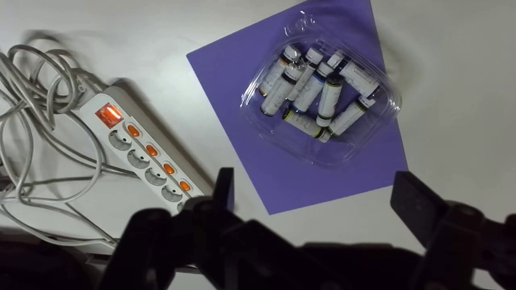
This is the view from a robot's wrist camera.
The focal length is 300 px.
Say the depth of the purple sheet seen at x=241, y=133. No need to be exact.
50 cm.
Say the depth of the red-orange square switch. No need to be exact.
47 cm.
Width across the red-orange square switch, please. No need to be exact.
3 cm.
